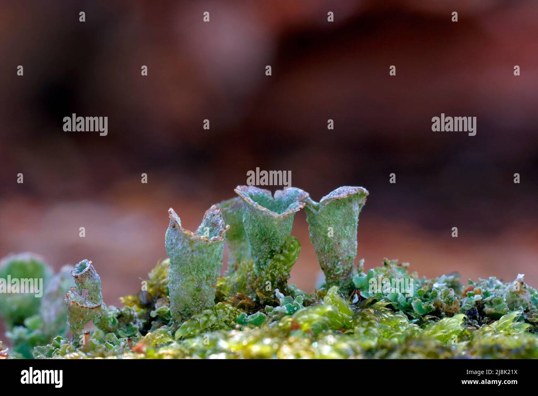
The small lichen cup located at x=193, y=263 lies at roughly 7 cm from the camera.
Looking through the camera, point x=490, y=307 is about 8 cm away.
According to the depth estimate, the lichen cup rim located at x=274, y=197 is 8 cm from the camera.
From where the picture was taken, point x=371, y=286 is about 8 cm away.
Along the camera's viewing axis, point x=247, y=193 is 8 cm out.
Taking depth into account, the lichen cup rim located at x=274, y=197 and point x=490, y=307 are 3 cm apart.
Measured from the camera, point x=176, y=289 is 8 cm away.
